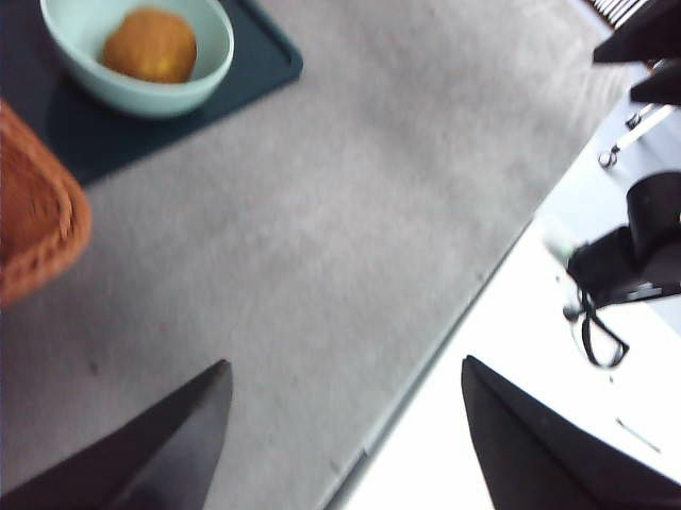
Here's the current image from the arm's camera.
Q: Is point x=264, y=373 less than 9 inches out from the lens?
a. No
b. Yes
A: a
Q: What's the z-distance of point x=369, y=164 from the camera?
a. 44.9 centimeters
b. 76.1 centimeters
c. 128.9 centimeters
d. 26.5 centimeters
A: a
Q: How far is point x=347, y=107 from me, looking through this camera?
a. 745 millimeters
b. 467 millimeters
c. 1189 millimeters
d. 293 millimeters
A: b
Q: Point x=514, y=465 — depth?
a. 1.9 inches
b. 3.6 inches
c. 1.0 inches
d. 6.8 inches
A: b
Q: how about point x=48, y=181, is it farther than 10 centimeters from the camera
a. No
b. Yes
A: b
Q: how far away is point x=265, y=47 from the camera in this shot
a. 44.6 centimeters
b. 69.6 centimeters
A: a
